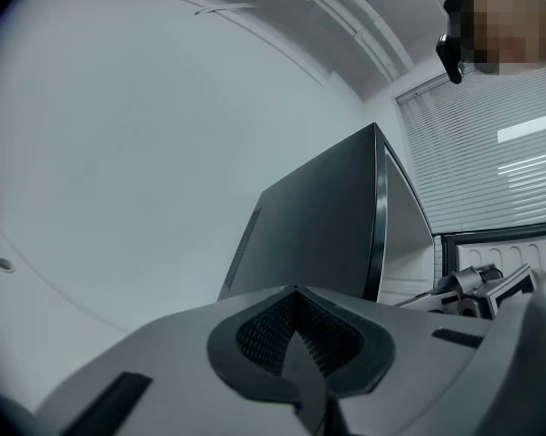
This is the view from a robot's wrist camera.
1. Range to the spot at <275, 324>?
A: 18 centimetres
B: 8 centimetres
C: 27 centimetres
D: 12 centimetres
B
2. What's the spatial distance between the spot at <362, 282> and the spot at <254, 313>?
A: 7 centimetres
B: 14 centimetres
A
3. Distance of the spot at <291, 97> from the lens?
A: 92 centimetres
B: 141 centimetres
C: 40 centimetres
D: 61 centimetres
D
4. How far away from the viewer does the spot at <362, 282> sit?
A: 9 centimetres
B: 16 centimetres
A
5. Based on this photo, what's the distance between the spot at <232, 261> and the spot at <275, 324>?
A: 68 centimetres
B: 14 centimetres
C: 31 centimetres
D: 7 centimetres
C
